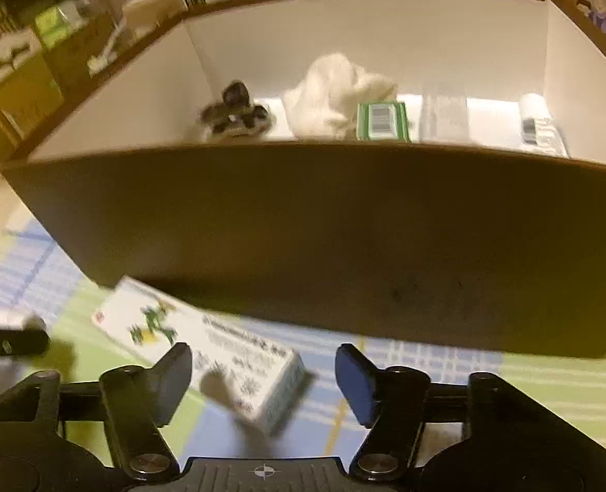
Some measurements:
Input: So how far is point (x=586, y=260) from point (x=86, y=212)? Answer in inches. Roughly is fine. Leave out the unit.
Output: 9
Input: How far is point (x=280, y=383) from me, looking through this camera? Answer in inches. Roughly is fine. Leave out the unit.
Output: 7
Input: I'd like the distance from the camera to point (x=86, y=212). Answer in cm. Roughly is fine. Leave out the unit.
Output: 18
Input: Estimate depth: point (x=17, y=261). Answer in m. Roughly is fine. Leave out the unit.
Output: 0.31
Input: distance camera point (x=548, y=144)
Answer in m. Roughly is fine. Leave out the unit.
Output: 0.24
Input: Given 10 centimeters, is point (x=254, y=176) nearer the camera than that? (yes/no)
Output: No
